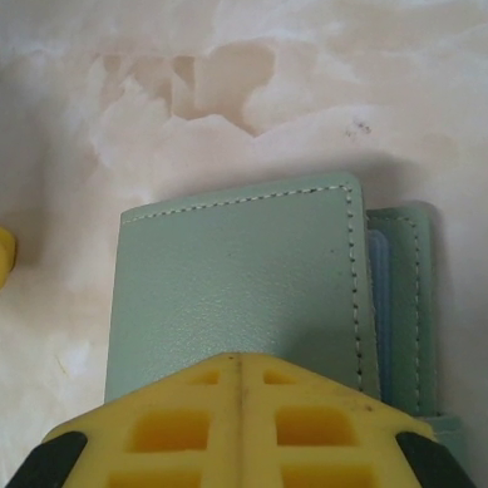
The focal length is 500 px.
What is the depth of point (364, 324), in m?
0.092
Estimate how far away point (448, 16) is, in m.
0.114
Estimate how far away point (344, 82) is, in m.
0.125
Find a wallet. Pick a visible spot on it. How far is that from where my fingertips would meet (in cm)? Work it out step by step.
Where the fingertips would meet: pixel (244, 378), depth: about 9.3 cm
Wallet: pixel (284, 269), depth: about 10.2 cm
Forward = object depth - fingertip depth = 10.2 - 9.3 = 0.9 cm
Right of the fingertips: about 0.8 cm
Down from the fingertips: about -1.9 cm
Distance = sqrt(forward^2 + right^2 + down^2) = sqrt(0.9^2 + 0.8^2 + (-1.9)^2) = 2.2 cm
